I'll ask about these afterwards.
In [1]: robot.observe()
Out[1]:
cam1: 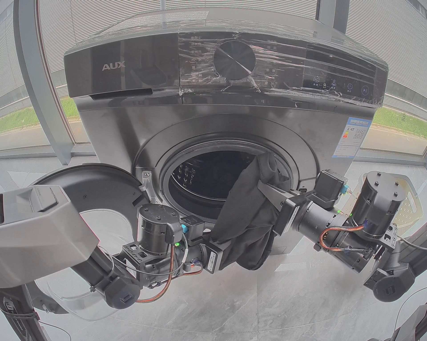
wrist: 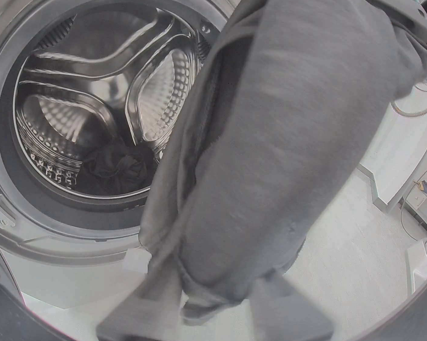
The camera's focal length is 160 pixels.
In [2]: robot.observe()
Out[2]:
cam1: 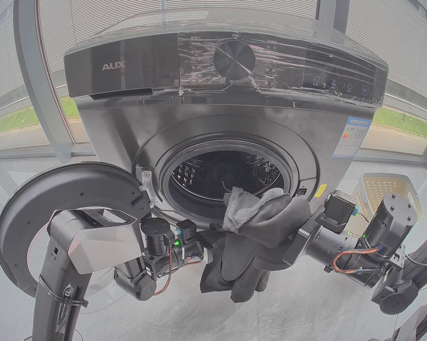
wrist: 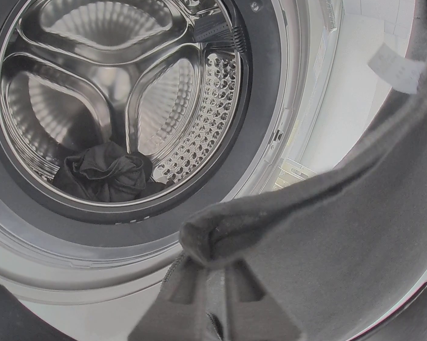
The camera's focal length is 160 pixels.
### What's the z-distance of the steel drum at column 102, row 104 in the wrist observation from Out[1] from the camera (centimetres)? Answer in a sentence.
The scene depth at the steel drum at column 102, row 104 in the wrist observation from Out[1] is 30.8 centimetres.

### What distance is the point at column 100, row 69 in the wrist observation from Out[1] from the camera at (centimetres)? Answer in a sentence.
Seen from the camera, the point at column 100, row 69 in the wrist observation from Out[1] lies at a depth of 25.5 centimetres.

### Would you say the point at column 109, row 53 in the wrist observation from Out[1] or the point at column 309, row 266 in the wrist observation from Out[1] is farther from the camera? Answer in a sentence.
Between the point at column 309, row 266 in the wrist observation from Out[1] and the point at column 109, row 53 in the wrist observation from Out[1], the one that lies farther from the camera is the point at column 309, row 266 in the wrist observation from Out[1].

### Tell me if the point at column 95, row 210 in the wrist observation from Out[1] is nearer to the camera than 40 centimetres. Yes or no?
yes

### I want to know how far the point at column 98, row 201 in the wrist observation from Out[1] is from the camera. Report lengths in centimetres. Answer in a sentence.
The point at column 98, row 201 in the wrist observation from Out[1] lies at roughly 23.0 centimetres from the camera.

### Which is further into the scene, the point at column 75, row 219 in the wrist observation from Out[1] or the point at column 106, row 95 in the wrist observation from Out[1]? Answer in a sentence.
Between the point at column 106, row 95 in the wrist observation from Out[1] and the point at column 75, row 219 in the wrist observation from Out[1], the one that lies farther from the camera is the point at column 106, row 95 in the wrist observation from Out[1].

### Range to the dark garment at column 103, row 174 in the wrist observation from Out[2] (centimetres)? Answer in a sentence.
Along the camera's viewing axis, the dark garment at column 103, row 174 in the wrist observation from Out[2] is 21.2 centimetres out.

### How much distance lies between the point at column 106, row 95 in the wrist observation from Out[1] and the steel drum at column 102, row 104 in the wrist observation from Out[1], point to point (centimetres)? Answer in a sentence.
Measured point to point, the point at column 106, row 95 in the wrist observation from Out[1] and the steel drum at column 102, row 104 in the wrist observation from Out[1] are 2.5 centimetres apart.

